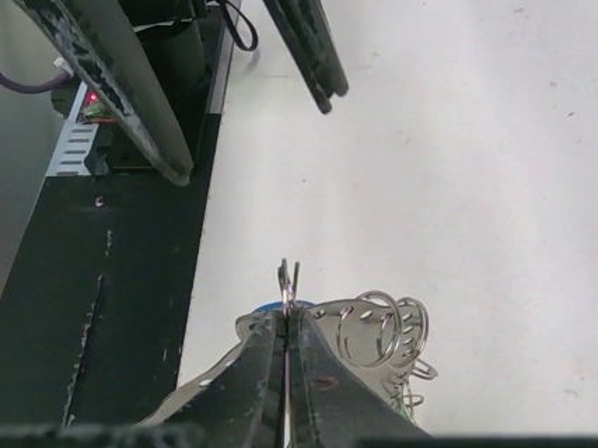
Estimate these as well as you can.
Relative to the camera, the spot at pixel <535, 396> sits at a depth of 0.336 m.
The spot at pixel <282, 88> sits 0.501 m from the camera.
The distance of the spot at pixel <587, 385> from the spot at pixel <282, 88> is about 0.314 m.
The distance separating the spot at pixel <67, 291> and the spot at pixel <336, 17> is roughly 0.337 m.
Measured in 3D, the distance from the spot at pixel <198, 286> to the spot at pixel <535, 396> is 0.214 m.
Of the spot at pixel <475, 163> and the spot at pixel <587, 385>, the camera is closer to the spot at pixel <587, 385>.
